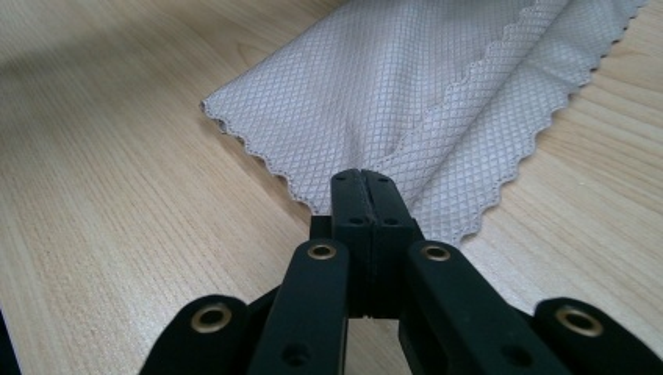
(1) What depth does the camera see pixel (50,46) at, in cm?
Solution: 19.9 cm
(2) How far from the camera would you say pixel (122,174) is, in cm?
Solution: 14.2 cm
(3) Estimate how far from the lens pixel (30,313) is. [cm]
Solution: 11.2 cm
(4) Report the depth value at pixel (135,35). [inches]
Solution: 7.9 in
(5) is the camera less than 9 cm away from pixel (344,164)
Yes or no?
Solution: No
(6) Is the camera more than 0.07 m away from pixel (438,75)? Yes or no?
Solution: Yes
